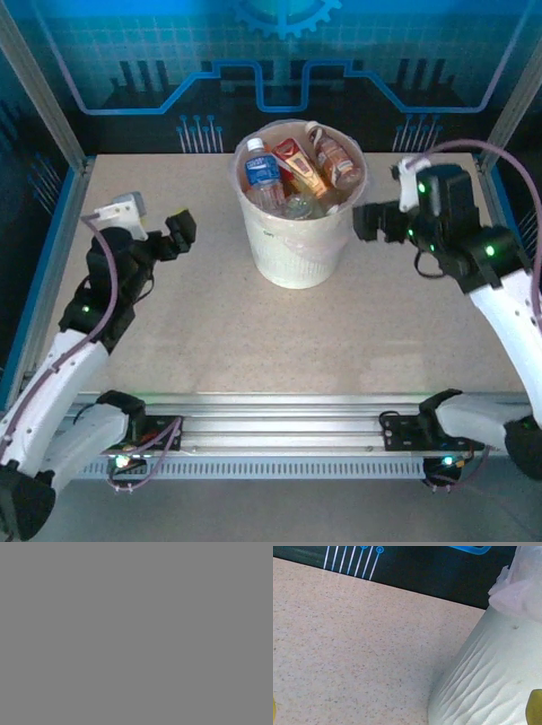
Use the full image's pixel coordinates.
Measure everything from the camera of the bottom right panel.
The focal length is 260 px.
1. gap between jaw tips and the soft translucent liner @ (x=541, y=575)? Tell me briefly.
That's about 16.5 centimeters.
